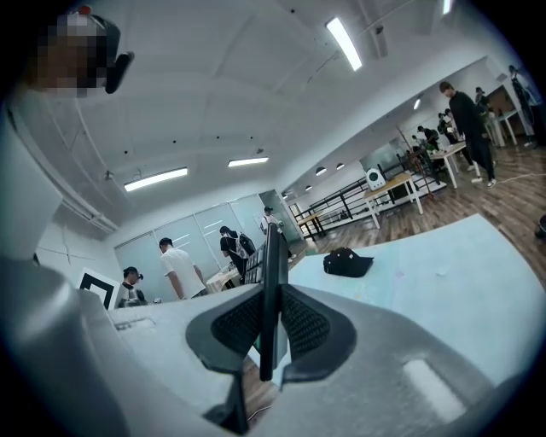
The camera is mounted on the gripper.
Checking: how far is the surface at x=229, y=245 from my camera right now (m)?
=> The camera is 2.11 m from the surface at x=229, y=245.
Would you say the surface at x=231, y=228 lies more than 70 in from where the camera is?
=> Yes
